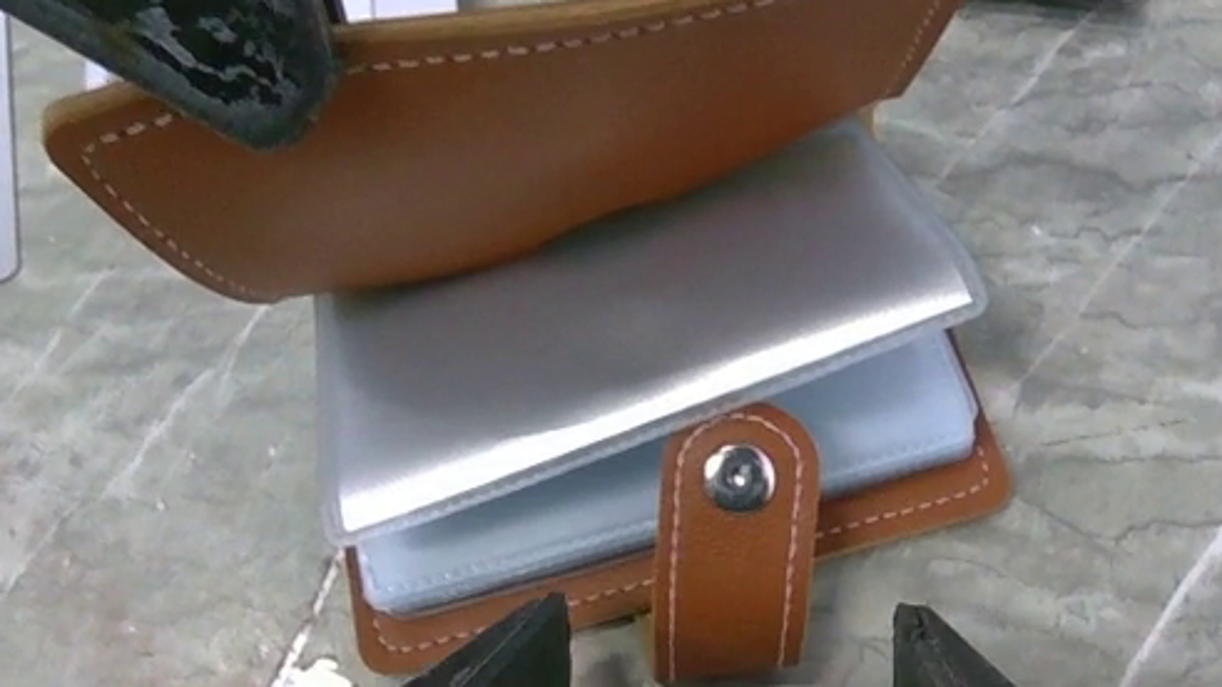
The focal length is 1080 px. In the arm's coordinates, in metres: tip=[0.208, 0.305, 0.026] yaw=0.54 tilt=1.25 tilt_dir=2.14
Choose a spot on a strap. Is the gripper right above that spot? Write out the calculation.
Strap: pixel (737, 536)
Spot straight below the gripper: (726, 632)
Offset right in the image ~ 0.002 m
Offset up in the image ~ 0.011 m
Image right, in the arm's axes = (cos(yaw), sin(yaw)) = (cos(0.54), sin(0.54)) = (0.858, 0.514)
Image up, in the arm's axes = (-sin(yaw), cos(yaw)) = (-0.514, 0.858)
Move = offset right * image right + offset up * image up = 0.002 * (0.858, 0.514) + 0.011 * (-0.514, 0.858) = (-0.004, 0.010) m
Target = tip + move = (0.208, 0.305) + (-0.004, 0.010) = (0.204, 0.315) m
Distance to move = sqrt((-0.004)**2 + 0.010**2) = 0.011 m
Lined up (within 0.02 m)? 0.011 < 0.02, so yes
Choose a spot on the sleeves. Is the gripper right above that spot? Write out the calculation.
Sleeves: pixel (638, 349)
Spot straight below the gripper: (726, 632)
Offset right in the image ~ -0.009 m
Offset up in the image ~ 0.035 m
Image right, in the arm's axes = (cos(yaw), sin(yaw)) = (cos(0.54), sin(0.54)) = (0.858, 0.514)
Image up, in the arm's axes = (-sin(yaw), cos(yaw)) = (-0.514, 0.858)
Move = offset right * image right + offset up * image up = -0.009 * (0.858, 0.514) + 0.035 * (-0.514, 0.858) = (-0.026, 0.025) m
Target = tip + move = (0.208, 0.305) + (-0.026, 0.025) = (0.182, 0.330) m
Distance to move = sqrt((-0.026)**2 + 0.025**2) = 0.036 m
Lined up (within 0.02 m)? 0.036 >= 0.02, so no
